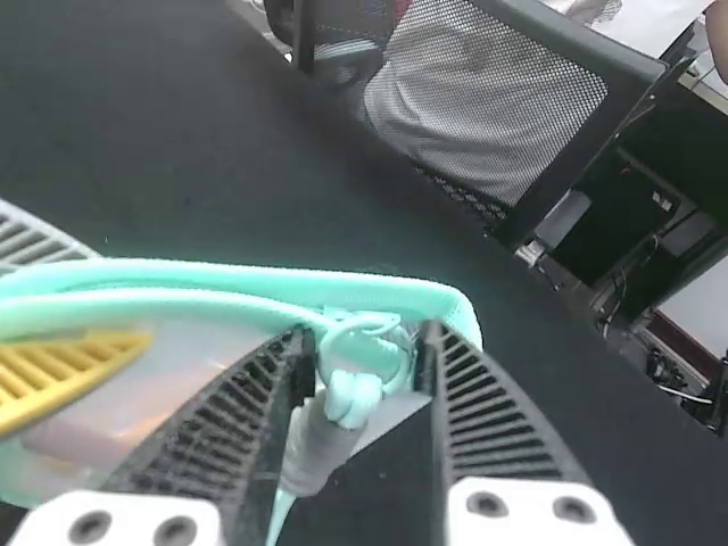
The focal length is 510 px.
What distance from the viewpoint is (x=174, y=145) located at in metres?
0.44

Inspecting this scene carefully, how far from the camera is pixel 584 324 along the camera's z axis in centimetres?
48.6

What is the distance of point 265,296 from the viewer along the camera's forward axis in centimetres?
14.0

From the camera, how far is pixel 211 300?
0.441ft

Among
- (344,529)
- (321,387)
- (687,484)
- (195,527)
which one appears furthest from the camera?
(687,484)

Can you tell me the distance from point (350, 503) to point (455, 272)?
22.9cm

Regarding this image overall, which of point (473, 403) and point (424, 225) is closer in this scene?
point (473, 403)

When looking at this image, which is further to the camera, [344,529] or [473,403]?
[344,529]

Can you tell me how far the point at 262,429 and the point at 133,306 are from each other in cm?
5.5

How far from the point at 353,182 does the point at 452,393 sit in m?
0.40

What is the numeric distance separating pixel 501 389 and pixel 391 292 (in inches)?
1.93

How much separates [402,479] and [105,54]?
461mm

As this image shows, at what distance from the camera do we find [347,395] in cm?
13.8

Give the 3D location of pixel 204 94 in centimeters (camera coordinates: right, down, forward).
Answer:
(-16.5, -17.2, 49.7)

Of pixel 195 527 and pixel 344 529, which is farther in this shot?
pixel 344 529

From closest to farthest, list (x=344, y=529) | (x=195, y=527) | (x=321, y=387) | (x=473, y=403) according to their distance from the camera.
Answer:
(x=195, y=527)
(x=473, y=403)
(x=321, y=387)
(x=344, y=529)

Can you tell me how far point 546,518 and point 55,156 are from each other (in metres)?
0.43

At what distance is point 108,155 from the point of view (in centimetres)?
40.7

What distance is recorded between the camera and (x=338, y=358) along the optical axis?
0.14 meters

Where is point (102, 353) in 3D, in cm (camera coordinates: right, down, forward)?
(-6.6, 1.9, 12.4)

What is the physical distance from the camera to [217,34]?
0.57 m

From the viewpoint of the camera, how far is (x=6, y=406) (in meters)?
0.10

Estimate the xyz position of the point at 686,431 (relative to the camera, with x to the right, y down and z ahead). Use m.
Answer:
(0.272, 0.138, 0.449)
